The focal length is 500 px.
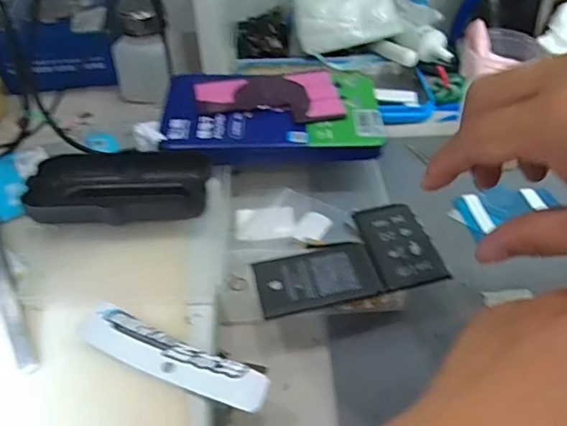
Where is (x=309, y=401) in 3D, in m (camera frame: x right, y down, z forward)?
(0.013, 0.098, 0.263)

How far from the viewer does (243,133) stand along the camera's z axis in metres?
0.353

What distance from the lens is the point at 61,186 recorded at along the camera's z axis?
32.6 cm

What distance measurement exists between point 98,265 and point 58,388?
0.078m

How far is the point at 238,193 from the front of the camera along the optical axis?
1.236 ft

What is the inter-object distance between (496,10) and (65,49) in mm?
417

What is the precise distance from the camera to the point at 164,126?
1.174ft

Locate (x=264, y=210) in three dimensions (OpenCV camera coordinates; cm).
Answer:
(-1.3, -0.2, 35.7)

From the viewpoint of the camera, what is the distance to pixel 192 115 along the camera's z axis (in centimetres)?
36.4

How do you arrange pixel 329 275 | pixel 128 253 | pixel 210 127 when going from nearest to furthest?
pixel 329 275
pixel 128 253
pixel 210 127

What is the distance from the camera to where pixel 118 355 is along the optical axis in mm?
253

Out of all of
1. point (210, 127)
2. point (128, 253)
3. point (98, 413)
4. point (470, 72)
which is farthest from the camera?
point (470, 72)

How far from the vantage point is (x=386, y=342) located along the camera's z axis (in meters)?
0.283

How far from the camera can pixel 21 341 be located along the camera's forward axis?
0.259 meters

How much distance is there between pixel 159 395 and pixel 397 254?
0.146 meters

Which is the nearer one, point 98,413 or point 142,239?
point 98,413

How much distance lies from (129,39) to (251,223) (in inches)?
8.41

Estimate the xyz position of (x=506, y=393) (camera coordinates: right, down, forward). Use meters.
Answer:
(0.073, 0.059, 0.164)

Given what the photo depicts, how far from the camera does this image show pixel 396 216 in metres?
0.305

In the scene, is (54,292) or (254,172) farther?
(254,172)

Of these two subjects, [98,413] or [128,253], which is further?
[128,253]

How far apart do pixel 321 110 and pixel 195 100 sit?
9.4cm
